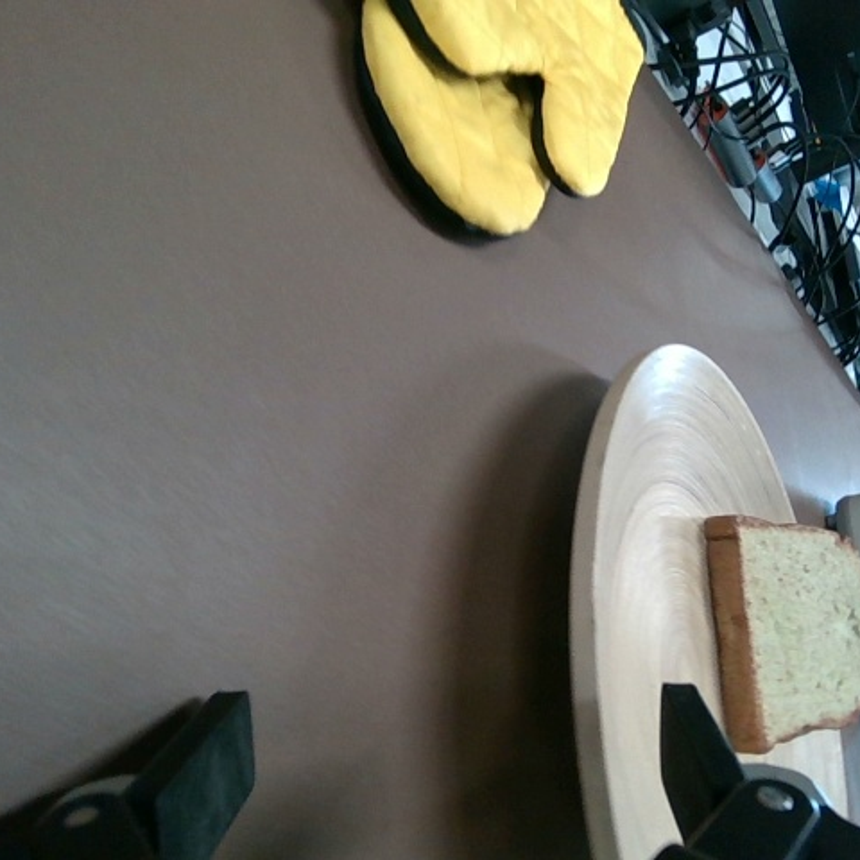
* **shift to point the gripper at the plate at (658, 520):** 8.0cm right / 1.2cm up
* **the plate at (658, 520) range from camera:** 31.1cm
